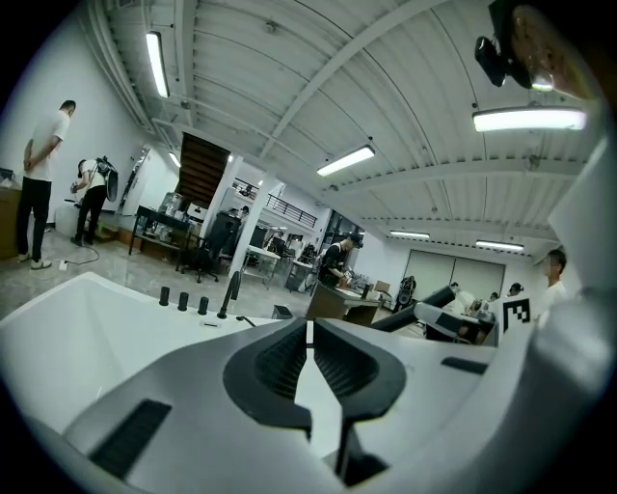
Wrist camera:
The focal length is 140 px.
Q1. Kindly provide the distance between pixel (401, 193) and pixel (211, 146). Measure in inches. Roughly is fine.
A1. Estimated: 180 in.

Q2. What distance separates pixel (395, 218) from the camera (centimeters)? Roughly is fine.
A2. It's about 391 cm away.

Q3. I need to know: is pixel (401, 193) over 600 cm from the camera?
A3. no

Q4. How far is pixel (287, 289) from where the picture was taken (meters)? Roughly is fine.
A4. I'd say 3.70 m.

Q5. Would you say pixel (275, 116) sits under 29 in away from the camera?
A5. no

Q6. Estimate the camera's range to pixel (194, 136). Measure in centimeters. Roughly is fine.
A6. 246 cm.

